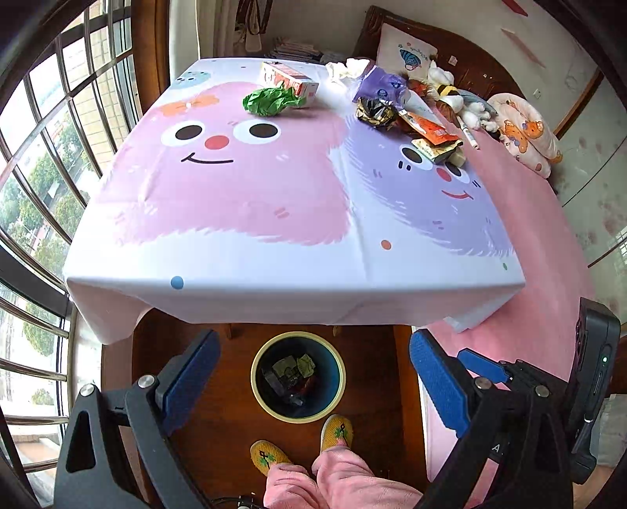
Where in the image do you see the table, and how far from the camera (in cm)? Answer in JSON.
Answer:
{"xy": [274, 219], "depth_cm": 23.8}

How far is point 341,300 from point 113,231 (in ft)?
0.84

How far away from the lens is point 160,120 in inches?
11.08

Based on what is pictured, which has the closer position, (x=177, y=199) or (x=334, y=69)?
(x=177, y=199)

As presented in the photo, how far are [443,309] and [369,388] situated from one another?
2.026ft

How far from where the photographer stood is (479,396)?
0.199ft

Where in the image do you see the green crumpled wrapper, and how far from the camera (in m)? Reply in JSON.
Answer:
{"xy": [270, 101], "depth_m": 0.298}

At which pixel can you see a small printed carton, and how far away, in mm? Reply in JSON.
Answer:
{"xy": [288, 80], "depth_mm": 314}

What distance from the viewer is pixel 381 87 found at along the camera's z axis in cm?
38.4

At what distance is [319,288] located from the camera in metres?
0.22

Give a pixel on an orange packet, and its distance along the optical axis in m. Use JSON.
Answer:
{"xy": [429, 129], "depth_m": 0.347}

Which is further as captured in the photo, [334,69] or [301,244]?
[334,69]

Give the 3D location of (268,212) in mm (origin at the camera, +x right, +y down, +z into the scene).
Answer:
(-45, -54, 240)

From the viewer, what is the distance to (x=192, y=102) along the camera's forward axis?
31.5cm

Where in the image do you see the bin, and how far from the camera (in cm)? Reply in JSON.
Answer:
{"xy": [259, 388], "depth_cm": 53.9}

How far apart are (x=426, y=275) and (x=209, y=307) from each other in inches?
9.27

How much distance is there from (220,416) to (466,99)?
2005 millimetres

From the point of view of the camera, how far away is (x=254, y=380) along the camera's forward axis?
52.2cm

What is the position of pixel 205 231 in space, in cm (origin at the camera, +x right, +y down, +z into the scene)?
(-10.3, -3.3, 21.6)

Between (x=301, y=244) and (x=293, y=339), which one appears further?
(x=293, y=339)

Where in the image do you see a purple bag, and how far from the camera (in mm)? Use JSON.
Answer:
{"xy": [380, 84], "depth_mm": 381}

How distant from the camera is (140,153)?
24.4 cm

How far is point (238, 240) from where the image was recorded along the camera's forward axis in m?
0.22
